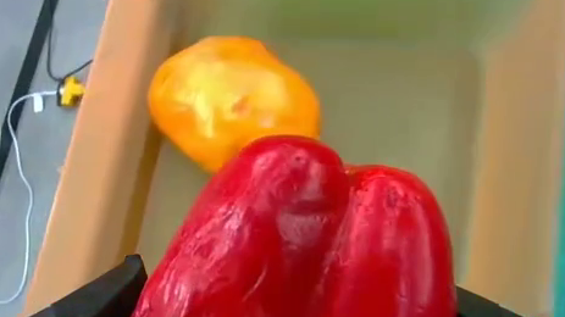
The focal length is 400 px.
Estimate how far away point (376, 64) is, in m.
0.212
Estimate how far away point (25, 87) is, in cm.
144.2
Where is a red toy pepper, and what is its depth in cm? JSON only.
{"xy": [302, 285], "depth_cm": 7.1}
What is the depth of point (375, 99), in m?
0.208
